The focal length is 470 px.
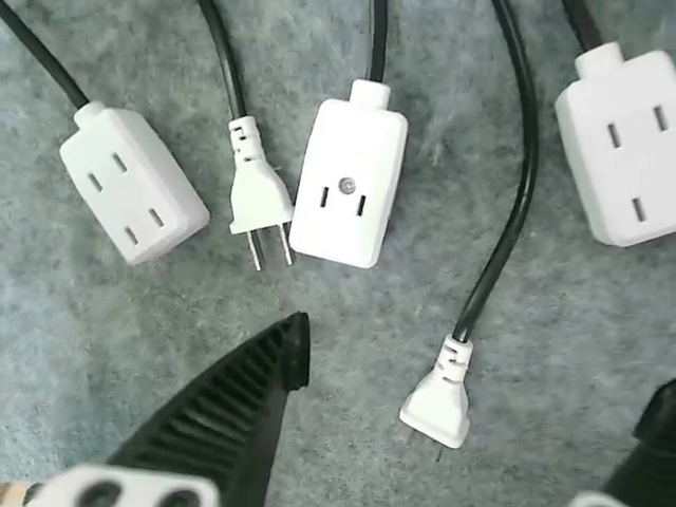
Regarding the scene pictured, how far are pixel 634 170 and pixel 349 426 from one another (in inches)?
5.39

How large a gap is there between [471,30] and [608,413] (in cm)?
14.2

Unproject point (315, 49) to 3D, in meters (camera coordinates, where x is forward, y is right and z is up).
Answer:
(0.164, -0.011, 0.070)

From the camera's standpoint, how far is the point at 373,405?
0.624 feet

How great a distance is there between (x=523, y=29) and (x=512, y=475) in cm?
16.2

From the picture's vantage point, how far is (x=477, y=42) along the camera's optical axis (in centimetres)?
15.3

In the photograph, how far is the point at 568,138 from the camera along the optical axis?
0.142 metres

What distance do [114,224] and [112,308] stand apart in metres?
0.045

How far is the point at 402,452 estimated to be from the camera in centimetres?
19.3

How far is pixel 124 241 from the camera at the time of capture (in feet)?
0.582

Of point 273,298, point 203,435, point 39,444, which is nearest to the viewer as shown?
point 203,435

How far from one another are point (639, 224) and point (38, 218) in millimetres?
220

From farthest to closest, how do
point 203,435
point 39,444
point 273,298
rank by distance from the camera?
point 39,444
point 273,298
point 203,435

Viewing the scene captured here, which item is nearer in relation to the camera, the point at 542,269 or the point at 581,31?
the point at 581,31

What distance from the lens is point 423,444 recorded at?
7.49 inches

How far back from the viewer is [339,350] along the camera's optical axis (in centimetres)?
18.7

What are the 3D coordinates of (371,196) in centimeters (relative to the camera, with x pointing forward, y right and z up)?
(15.3, 0.8, 1.9)

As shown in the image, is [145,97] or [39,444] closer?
[145,97]

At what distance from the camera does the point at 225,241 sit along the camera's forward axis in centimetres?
18.6

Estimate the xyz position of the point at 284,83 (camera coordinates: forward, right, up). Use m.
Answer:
(0.168, -0.022, 0.060)

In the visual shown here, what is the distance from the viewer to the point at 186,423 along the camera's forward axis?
0.296 ft

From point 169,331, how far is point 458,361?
0.387ft

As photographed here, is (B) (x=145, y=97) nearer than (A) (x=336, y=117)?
No
